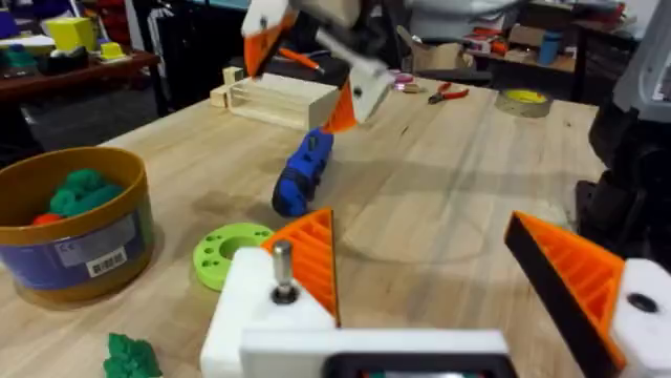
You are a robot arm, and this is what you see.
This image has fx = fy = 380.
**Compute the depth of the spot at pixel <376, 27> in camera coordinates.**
approximately 38.4 centimeters

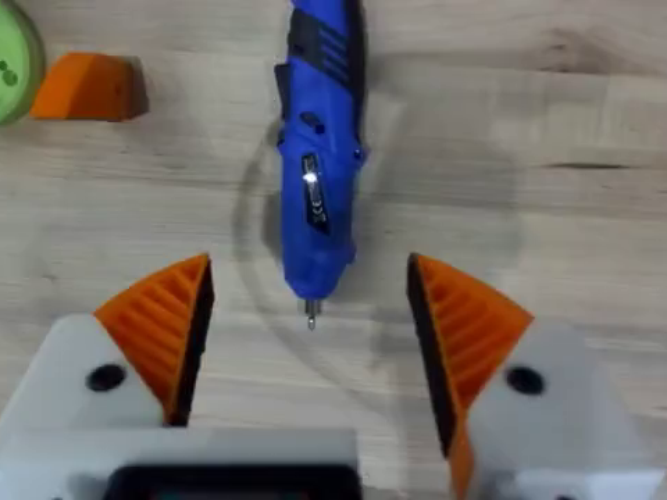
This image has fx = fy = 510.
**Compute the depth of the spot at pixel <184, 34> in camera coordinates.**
approximately 32.8 centimeters

